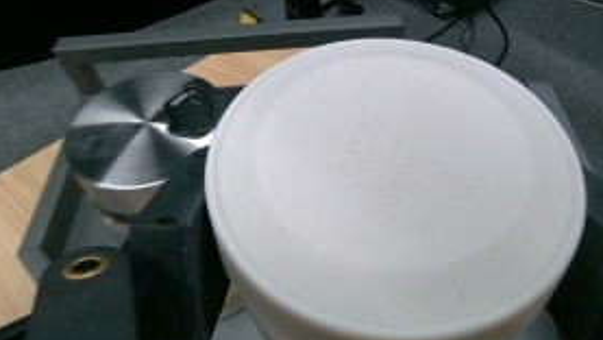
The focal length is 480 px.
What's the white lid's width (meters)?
0.054 meters
